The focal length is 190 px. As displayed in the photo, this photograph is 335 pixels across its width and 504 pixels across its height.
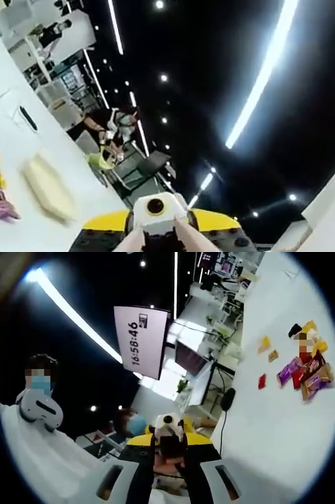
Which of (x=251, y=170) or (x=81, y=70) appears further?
(x=81, y=70)

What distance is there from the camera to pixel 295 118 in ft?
6.85

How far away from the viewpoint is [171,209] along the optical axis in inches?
9.92

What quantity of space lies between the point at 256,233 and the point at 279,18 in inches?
200.43

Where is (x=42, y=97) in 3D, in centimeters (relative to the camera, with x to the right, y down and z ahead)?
(-201.4, -45.0, 264.0)

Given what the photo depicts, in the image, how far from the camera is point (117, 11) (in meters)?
3.58

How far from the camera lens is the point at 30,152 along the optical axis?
48.2 centimetres

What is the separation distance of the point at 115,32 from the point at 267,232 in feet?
19.83

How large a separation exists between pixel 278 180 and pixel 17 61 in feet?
14.97

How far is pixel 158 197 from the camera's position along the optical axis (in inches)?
10.33

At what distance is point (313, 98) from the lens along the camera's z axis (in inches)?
68.33

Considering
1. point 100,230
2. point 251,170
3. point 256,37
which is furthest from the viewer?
point 251,170

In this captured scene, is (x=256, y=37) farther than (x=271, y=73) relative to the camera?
Yes

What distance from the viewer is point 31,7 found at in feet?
3.88

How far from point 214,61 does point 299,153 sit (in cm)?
183.2

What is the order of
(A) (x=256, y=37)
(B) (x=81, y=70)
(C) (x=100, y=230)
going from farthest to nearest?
(B) (x=81, y=70) > (A) (x=256, y=37) > (C) (x=100, y=230)

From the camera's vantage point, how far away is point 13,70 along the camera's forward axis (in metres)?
0.71

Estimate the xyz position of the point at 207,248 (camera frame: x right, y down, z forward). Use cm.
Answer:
(1.7, 4.9, 6.5)

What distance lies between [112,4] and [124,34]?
0.87m

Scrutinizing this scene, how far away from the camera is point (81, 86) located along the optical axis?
4.88 meters

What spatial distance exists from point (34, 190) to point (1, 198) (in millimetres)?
157

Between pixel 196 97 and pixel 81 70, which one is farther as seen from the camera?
pixel 81 70

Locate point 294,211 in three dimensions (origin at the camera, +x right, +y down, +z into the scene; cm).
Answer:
(240.8, 161.1, 282.6)
